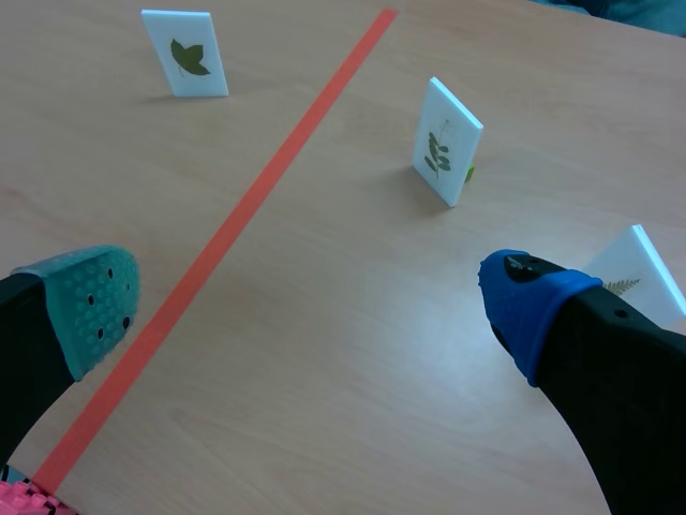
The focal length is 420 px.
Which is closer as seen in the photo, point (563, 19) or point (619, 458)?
point (619, 458)

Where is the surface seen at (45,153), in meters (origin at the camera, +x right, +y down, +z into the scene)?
(-0.313, -0.104, 0.425)

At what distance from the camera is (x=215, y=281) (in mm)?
354

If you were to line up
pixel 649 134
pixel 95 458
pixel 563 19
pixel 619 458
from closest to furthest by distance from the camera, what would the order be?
1. pixel 619 458
2. pixel 95 458
3. pixel 649 134
4. pixel 563 19

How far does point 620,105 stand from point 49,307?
544 mm

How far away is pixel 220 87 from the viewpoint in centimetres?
45.4

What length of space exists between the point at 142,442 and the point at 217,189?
0.22m

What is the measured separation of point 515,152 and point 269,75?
11.18 inches

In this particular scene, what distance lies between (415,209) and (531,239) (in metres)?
0.11

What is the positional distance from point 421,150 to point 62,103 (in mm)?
400

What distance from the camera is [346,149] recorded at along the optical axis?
0.42 meters

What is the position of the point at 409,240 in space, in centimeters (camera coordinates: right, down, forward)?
(5.3, -1.3, 37.3)

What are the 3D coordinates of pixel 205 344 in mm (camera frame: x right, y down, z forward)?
(-113, 70, 328)

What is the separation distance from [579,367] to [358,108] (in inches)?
16.30

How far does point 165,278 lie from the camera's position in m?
0.35

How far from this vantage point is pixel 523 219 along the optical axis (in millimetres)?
384

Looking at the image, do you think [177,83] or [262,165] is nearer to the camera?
[262,165]

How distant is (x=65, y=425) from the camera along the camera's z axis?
29.9 cm

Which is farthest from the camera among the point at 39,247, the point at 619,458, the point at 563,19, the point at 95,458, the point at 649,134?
the point at 563,19

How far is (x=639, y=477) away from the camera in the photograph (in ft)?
0.22

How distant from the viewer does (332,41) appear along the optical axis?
509 millimetres

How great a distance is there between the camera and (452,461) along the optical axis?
0.946 ft

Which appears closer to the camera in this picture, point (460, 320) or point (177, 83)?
point (460, 320)
